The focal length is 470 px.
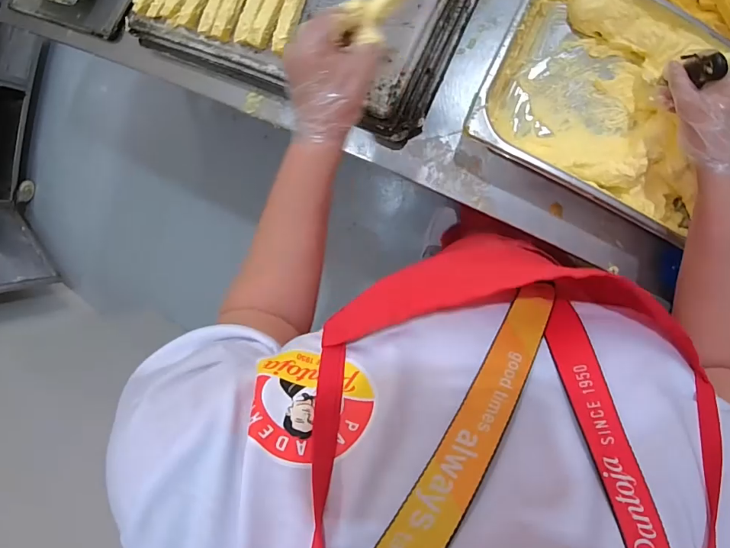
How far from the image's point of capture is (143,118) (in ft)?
4.792

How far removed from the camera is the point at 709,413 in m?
0.210

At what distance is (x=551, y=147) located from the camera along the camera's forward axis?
1.622 feet

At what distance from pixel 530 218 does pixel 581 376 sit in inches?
13.03

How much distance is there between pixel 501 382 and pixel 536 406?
22mm

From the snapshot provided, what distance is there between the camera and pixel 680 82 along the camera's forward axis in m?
0.333

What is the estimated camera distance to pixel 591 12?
17.25 inches

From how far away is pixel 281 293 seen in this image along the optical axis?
1.414 feet

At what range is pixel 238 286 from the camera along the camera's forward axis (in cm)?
43.7

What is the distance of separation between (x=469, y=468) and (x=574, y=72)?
481mm

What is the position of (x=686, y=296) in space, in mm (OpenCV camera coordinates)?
(293, 27, 357)

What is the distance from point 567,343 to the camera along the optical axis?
25.0cm

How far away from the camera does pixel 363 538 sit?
0.162 m

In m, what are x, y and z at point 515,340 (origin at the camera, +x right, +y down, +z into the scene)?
(0.083, 0.038, 0.252)

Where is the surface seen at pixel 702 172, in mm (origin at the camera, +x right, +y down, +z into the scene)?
(301, -86, 332)

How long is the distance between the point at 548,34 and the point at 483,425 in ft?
1.581

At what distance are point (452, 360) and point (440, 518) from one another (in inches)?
3.53
